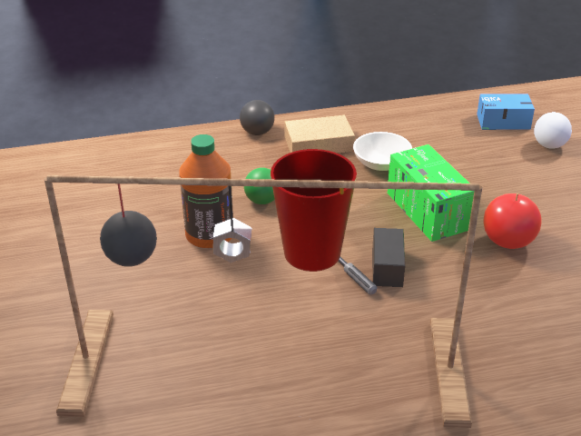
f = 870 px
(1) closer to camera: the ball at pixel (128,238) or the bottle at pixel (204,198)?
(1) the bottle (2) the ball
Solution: 2
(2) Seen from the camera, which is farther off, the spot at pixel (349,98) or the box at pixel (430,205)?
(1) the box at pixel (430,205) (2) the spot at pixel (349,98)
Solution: 2
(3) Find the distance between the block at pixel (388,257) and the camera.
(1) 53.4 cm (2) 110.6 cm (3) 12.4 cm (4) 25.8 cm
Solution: 2
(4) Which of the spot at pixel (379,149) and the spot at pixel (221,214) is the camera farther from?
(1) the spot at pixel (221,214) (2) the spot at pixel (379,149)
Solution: 2
